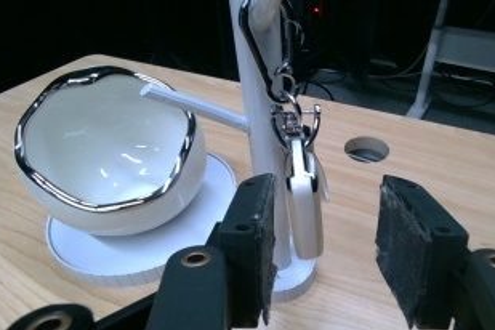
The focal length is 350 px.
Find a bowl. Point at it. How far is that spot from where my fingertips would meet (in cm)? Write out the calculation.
Where the fingertips would meet: at (326, 212), depth: about 11.2 cm
Bowl: at (109, 146), depth: about 30.8 cm
Ahead = object depth - fingertip depth = 30.8 - 11.2 = 19.6 cm
Right of the fingertips: about -17.7 cm
Down from the fingertips: about -4.7 cm
Straight-line distance = sqrt(ahead^2 + right^2 + down^2) = sqrt(19.6^2 + (-17.7)^2 + (-4.7)^2) = 26.8 cm
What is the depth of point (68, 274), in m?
0.280
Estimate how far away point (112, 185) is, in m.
0.308
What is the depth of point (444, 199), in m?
0.328
